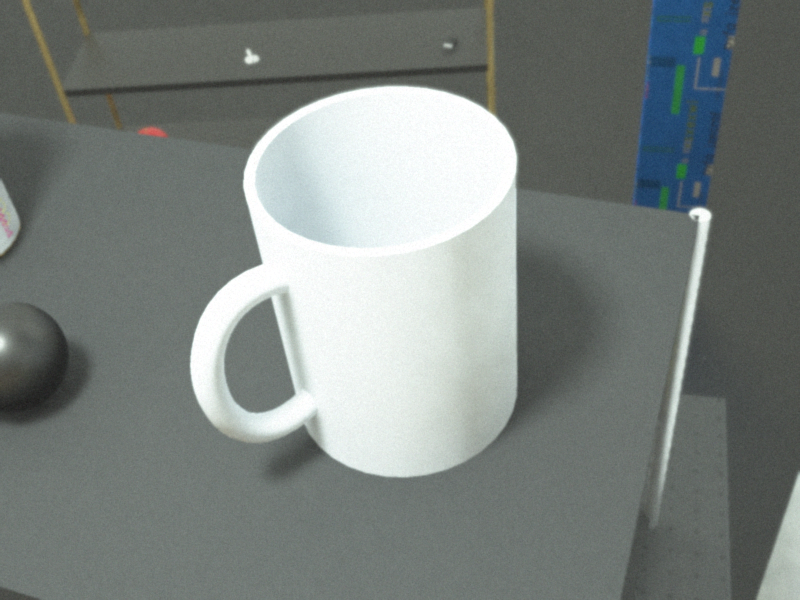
> Please tell me the depth of point (670,387) as seen from the camera. (in inches) Return JSON.
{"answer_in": 20}
> Can you tell if the mug near (380,317) is more than 20 inches away from the camera? Return JSON.
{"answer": false}
> How much distance lies between the mug near (380,317) and point (776,39), point to point? (in inches) Return JSON.
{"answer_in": 105}
> Tell me the distance from the camera to point (596,537). (in inches) Return JSON.
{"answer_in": 13}
